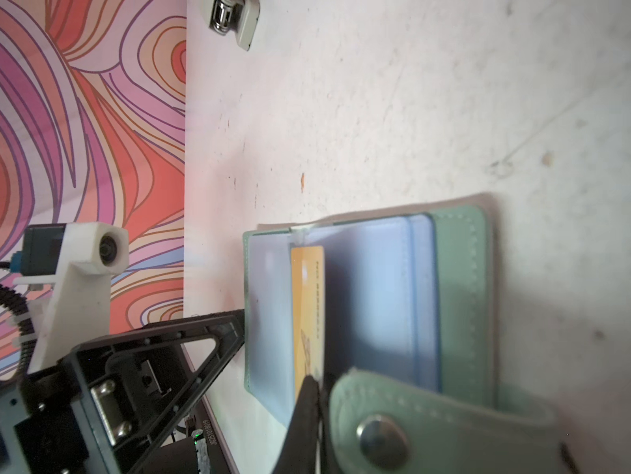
How far away from the viewer does the spot at pixel x=131, y=45 sit?
Options: 32 cm | 19 cm | 52 cm | 84 cm
52 cm

Tell me the distance from the camera to the spot at pixel x=418, y=383.
Options: 7 cm | 4 cm | 15 cm
7 cm

The spot at pixel x=469, y=121 — depth?
Options: 7 cm | 13 cm
7 cm

